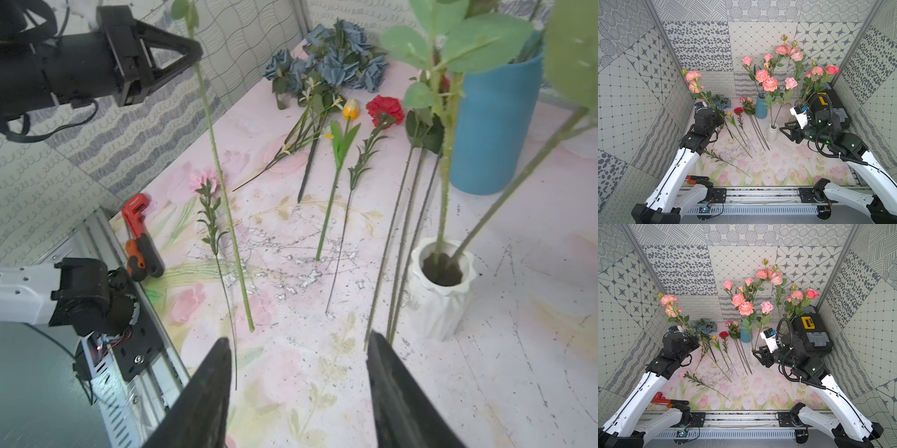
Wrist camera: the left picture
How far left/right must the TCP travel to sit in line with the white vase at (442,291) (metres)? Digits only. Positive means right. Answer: 0.122
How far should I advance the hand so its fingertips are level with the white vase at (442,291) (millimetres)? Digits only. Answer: 124
